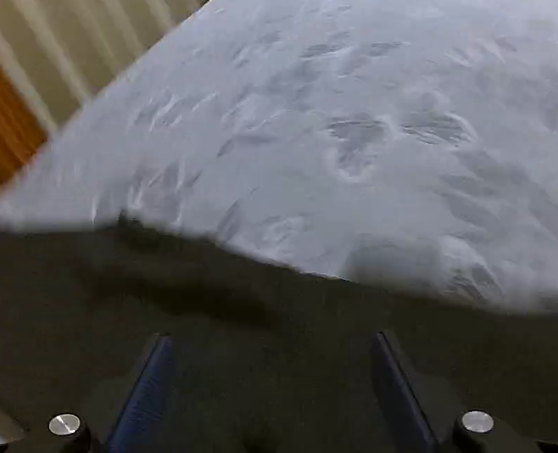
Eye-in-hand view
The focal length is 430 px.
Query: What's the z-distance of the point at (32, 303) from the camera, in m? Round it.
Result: 0.33 m from the camera.
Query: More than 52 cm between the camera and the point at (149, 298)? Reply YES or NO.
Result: NO
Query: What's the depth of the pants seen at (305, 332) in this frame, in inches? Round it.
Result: Somewhere near 10 in.
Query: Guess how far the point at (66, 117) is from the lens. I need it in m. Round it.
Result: It's about 1.31 m away.
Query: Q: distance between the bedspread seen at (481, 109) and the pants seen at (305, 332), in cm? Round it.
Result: About 25 cm, straight-line.
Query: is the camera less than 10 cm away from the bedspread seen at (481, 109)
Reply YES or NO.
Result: NO
